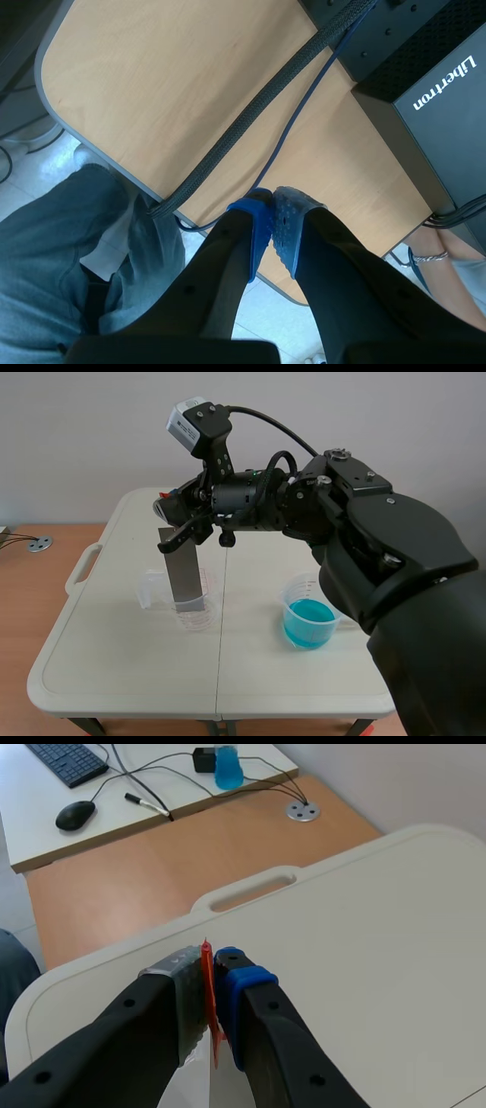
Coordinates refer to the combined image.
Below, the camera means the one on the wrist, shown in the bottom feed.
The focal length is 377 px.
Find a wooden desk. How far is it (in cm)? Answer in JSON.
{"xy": [158, 851], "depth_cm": 78.1}
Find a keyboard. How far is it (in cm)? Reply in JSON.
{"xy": [62, 753], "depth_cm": 98.1}
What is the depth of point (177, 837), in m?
0.803
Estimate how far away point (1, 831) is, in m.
1.974
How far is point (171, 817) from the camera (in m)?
0.844
